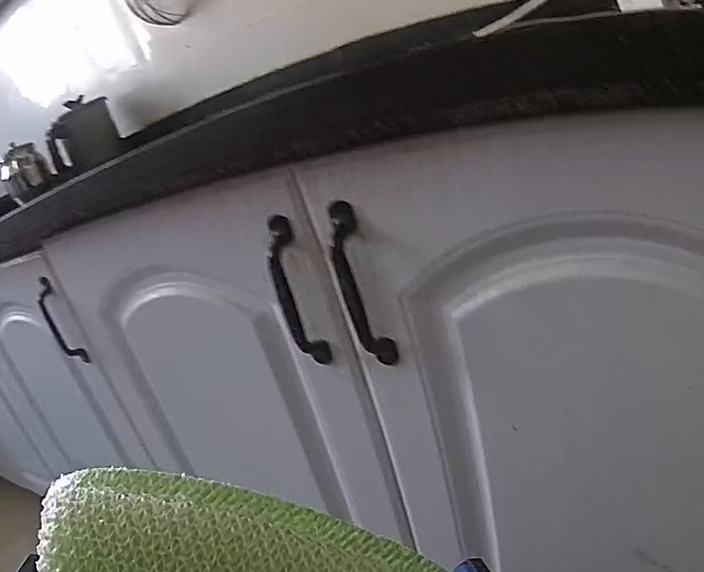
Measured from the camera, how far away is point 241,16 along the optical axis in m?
1.003

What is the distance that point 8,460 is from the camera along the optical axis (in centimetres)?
124.4

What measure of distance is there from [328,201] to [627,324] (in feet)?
0.691

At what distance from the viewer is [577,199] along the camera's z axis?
0.313m

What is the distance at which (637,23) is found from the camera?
22.9 centimetres

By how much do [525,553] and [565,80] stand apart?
380 mm

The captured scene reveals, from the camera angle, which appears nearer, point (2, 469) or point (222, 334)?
point (222, 334)

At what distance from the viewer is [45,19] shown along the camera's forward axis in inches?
48.08

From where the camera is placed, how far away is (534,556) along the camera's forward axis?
0.451 m

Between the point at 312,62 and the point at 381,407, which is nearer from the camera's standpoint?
the point at 381,407

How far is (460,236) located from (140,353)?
0.417 m

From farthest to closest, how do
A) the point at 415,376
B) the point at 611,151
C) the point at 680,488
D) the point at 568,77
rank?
the point at 415,376 > the point at 680,488 > the point at 611,151 > the point at 568,77

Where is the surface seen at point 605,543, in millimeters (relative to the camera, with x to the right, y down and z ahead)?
(210, 190, 403)

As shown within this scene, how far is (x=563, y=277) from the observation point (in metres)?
0.339

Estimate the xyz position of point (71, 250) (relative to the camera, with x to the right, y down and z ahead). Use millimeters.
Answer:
(-307, -50, 600)

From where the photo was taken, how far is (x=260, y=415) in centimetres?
56.5

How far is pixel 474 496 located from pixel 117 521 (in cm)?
41.9

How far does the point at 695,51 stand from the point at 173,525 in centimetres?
28.1

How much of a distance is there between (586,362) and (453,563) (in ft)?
0.898

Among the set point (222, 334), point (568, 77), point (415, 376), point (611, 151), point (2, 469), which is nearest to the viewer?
point (568, 77)

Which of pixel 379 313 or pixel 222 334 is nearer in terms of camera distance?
pixel 379 313

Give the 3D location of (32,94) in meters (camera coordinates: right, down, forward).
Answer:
(-0.831, -0.572, 1.378)

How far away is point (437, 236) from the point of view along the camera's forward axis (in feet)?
1.224
